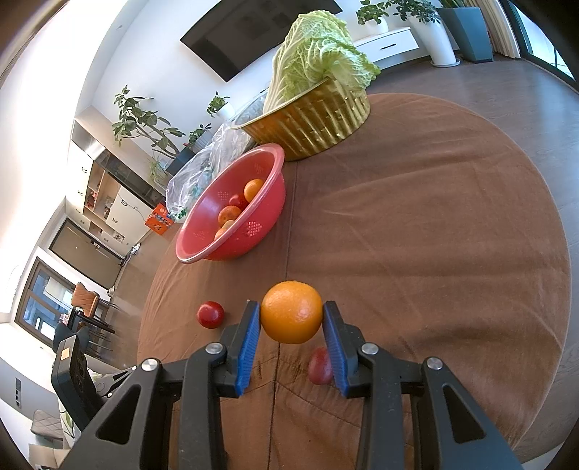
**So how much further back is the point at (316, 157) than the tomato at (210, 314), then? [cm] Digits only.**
8.2

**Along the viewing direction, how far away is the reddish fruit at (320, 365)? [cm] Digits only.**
12.5

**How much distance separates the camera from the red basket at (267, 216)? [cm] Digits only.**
23.8

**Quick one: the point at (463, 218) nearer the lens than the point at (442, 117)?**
Yes.

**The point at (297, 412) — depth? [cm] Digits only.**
12.5

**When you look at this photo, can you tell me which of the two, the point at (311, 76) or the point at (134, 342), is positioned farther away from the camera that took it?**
point at (134, 342)

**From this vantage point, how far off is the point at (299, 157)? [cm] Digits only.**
31.5

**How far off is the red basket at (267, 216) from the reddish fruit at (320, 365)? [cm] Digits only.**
16.3

